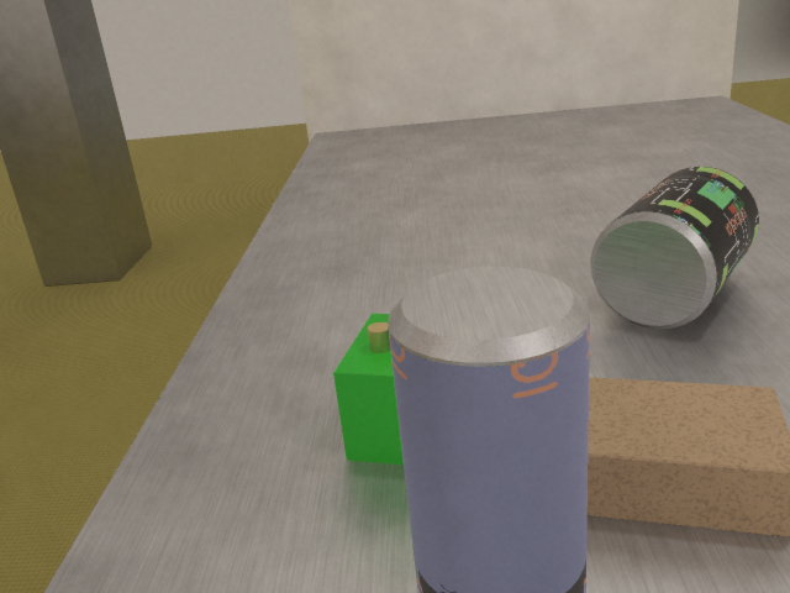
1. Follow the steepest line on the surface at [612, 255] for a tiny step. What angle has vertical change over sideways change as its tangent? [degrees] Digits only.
90
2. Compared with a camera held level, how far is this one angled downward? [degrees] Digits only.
24
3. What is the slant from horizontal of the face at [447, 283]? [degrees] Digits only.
0
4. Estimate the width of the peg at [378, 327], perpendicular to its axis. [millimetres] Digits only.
11
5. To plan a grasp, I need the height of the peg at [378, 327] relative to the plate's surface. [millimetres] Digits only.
11
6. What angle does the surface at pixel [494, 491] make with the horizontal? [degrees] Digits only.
90
